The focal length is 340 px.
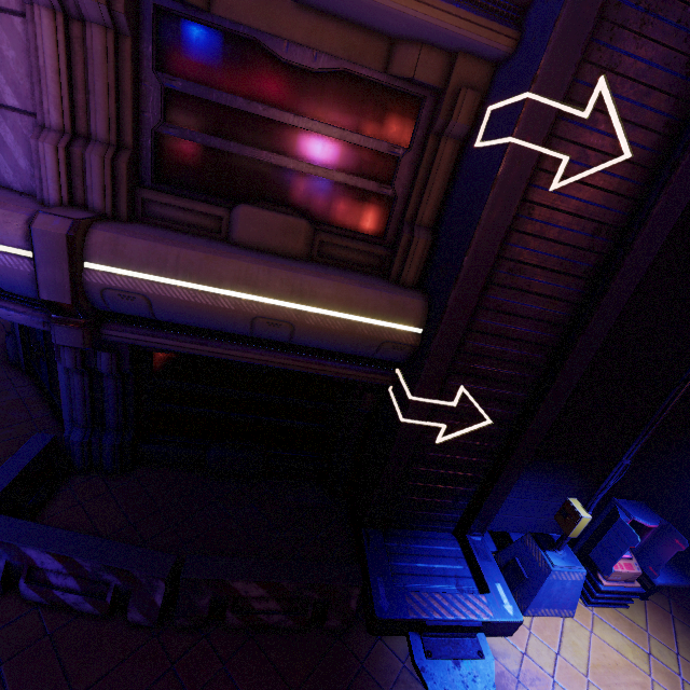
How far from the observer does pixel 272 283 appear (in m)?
4.66

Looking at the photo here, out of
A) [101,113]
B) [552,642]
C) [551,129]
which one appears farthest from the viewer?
[552,642]

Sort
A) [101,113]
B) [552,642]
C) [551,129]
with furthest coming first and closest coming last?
1. [552,642]
2. [101,113]
3. [551,129]

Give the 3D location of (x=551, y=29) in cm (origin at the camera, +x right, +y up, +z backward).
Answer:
(204, 312, -341)

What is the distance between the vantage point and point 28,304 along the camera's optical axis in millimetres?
4855

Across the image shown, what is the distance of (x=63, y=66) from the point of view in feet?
13.2

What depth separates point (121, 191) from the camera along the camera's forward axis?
4.60 metres

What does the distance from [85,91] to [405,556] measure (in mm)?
8414

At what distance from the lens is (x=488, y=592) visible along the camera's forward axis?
5793 mm

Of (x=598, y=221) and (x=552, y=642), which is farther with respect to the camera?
(x=552, y=642)

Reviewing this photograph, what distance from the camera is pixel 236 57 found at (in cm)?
450

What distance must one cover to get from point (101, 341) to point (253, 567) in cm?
391

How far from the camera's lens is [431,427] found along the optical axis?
5711 millimetres

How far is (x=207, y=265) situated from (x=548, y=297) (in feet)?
15.4

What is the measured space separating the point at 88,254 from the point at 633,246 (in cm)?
686

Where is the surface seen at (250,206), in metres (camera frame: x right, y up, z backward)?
(-1.36, 2.00, -4.98)

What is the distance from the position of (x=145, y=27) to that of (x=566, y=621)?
36.1 feet

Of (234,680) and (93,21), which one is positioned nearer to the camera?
(93,21)

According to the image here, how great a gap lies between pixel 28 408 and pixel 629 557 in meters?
12.4

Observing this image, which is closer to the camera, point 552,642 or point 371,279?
point 371,279

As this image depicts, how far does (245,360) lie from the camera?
213 inches

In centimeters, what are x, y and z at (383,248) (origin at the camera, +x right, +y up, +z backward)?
(61, 155, -554)

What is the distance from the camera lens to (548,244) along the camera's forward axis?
455 cm
